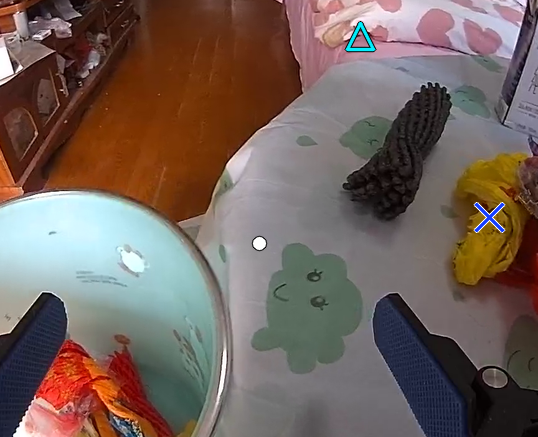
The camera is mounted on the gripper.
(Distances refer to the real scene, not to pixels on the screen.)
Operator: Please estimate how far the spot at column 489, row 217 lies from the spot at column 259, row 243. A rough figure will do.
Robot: about 0.13 m
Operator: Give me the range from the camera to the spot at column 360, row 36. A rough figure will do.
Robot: about 0.82 m
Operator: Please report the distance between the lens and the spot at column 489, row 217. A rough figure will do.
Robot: about 0.18 m
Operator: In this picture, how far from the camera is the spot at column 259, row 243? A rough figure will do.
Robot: about 0.20 m
